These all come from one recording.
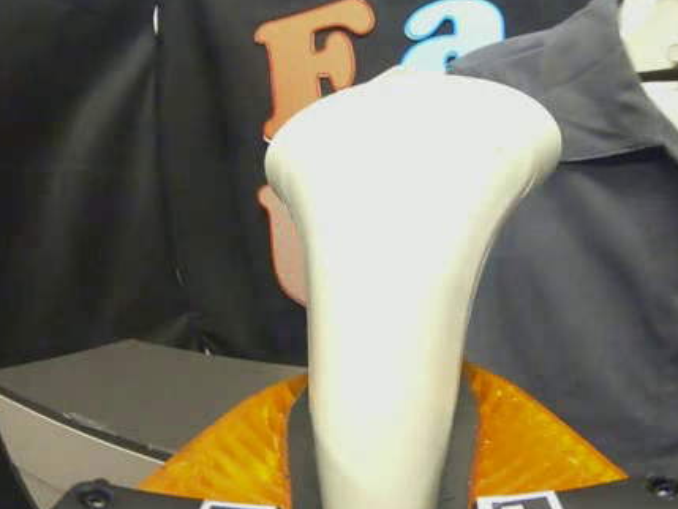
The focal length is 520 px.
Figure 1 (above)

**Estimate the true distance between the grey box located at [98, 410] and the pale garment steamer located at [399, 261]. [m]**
Approx. 0.527 meters.

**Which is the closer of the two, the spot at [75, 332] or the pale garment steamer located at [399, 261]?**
The pale garment steamer located at [399, 261].

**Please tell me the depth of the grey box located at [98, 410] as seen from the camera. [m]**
Approx. 0.514 meters.

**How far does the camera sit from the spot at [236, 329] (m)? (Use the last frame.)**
Approx. 1.255 meters.

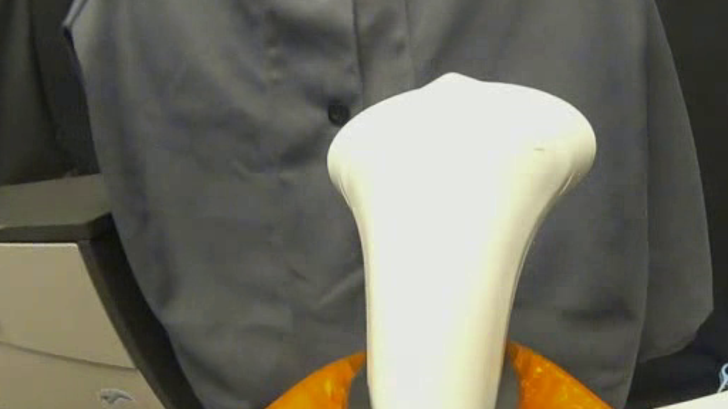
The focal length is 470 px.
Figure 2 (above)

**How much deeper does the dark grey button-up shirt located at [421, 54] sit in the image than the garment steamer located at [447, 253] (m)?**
Approx. 0.157 meters.

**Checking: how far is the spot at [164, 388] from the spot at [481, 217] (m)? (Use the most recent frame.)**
Approx. 0.435 meters.

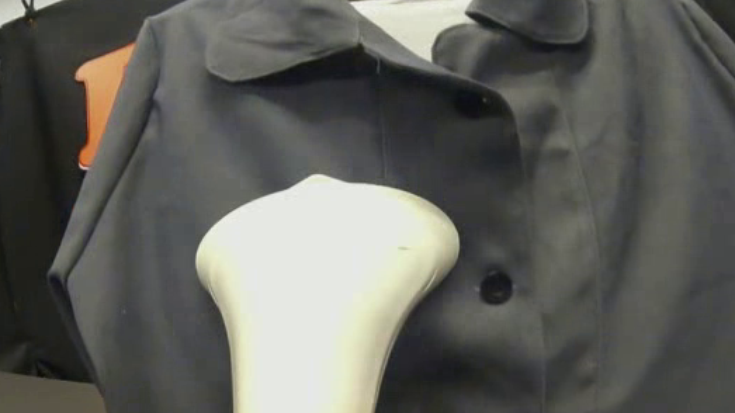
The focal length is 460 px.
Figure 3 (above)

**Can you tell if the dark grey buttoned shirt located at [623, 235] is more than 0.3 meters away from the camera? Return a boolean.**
False

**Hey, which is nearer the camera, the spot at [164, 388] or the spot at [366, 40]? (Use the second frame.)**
The spot at [366, 40].

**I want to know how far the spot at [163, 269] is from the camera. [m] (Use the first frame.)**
Approx. 1.227 meters.

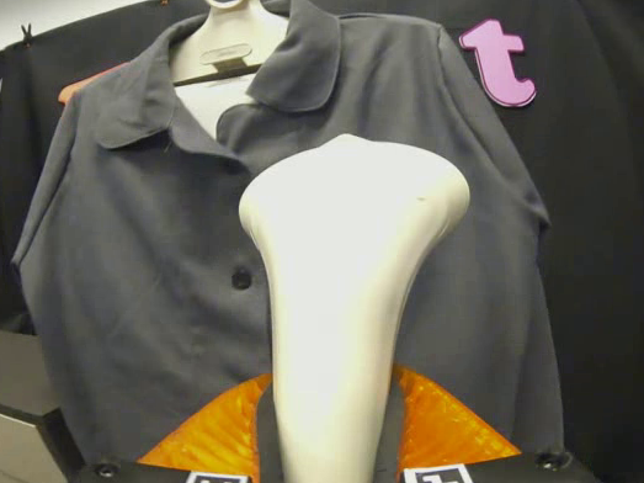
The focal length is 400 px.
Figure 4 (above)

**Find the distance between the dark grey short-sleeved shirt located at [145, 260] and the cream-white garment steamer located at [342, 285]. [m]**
Approx. 0.244 meters.

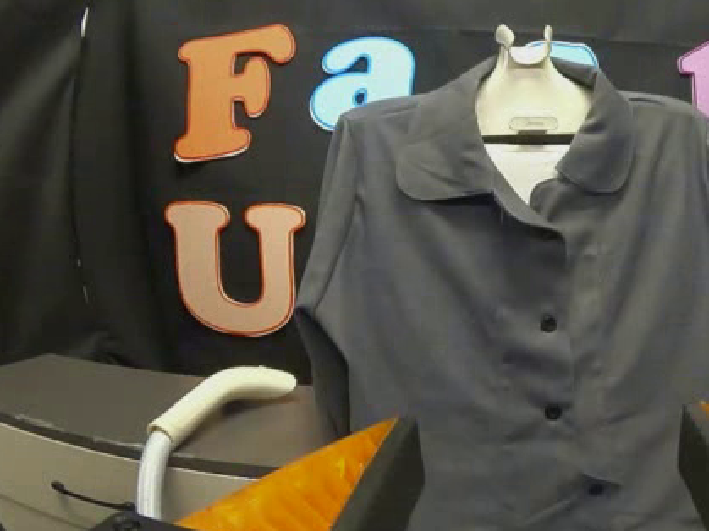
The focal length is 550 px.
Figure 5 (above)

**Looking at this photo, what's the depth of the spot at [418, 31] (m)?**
Approx. 1.137 meters.

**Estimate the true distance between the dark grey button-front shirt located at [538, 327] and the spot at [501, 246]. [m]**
Approx. 0.094 meters.

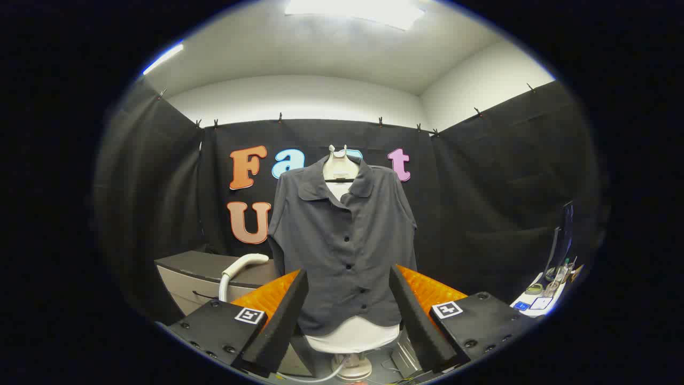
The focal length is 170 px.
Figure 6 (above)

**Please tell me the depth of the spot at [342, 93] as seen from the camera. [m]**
Approx. 1.748 meters.

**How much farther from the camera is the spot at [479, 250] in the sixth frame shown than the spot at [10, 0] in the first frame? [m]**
0.152 meters.

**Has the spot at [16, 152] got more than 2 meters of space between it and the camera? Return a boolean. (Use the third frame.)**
False

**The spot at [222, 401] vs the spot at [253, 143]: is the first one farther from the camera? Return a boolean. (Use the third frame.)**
False

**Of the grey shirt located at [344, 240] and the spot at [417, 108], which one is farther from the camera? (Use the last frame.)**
The spot at [417, 108].

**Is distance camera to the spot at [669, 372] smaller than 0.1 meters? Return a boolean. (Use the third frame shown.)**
False

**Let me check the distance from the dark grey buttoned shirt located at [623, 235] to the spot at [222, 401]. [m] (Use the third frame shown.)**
Approx. 0.219 meters.

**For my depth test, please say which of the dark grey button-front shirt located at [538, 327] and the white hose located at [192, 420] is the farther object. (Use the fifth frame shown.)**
The white hose.

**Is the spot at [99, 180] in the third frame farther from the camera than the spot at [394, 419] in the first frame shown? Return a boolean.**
True

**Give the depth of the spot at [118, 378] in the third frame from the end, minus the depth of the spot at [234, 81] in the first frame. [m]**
-0.845 meters.

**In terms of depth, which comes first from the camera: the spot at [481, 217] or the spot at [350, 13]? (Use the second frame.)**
The spot at [481, 217].

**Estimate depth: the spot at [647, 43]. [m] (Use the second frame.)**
Approx. 0.222 meters.

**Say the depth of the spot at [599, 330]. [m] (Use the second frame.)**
Approx. 0.277 meters.

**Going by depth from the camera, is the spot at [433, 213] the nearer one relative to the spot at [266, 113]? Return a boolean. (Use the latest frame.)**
True

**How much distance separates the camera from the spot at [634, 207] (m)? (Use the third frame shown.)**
Approx. 0.208 meters.

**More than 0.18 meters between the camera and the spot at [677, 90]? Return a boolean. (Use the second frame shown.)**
True

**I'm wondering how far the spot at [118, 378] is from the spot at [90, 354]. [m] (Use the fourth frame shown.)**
Approx. 0.036 meters.

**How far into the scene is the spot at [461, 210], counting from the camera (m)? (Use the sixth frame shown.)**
Approx. 1.118 meters.

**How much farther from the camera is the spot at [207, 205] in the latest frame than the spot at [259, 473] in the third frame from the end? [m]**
0.911 meters.

